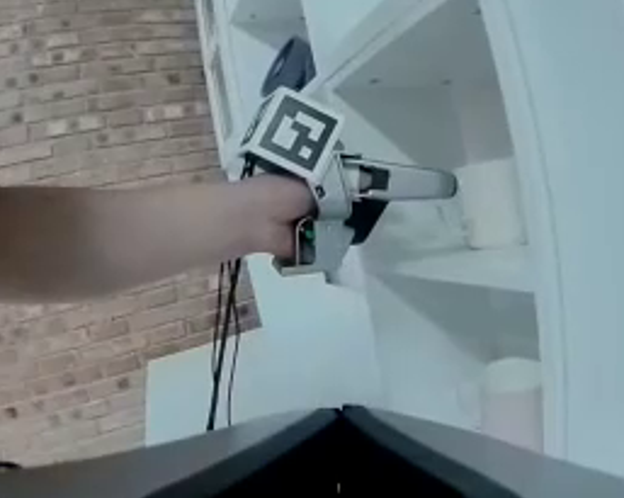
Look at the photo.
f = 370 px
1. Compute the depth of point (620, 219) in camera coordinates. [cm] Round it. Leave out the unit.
26
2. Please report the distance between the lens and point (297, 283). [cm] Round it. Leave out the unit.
119
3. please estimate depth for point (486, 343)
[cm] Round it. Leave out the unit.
58
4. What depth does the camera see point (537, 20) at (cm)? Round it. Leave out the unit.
21
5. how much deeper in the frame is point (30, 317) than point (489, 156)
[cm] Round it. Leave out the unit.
47
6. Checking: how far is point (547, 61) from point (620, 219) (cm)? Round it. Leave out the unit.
16
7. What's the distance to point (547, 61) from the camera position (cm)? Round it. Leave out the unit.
22
